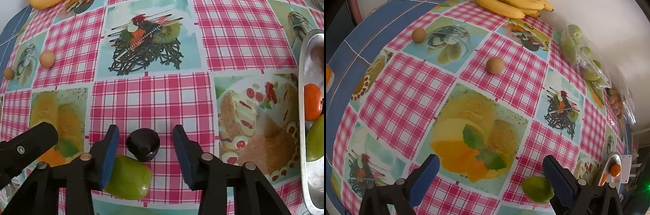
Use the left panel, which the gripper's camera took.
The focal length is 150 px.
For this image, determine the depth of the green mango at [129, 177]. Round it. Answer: Approximately 10 cm
